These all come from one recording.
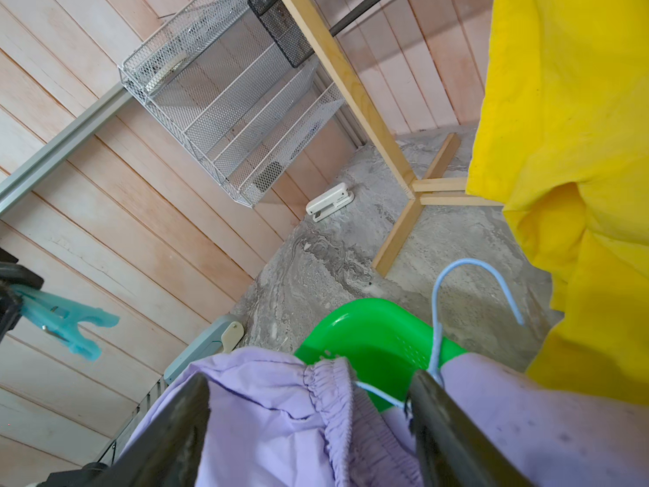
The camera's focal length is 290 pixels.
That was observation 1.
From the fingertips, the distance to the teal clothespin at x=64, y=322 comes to 15.2 centimetres.
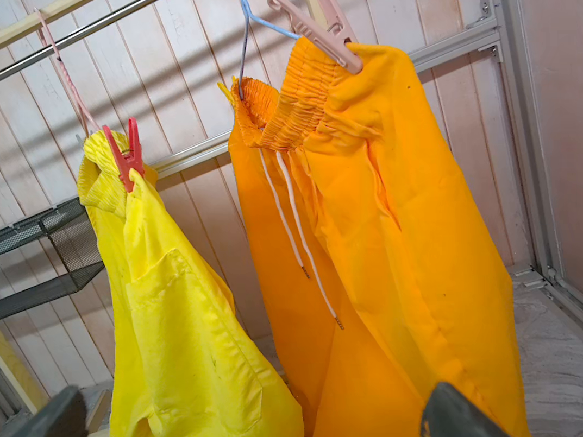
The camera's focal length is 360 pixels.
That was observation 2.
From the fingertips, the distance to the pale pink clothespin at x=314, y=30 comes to 22.7 centimetres.
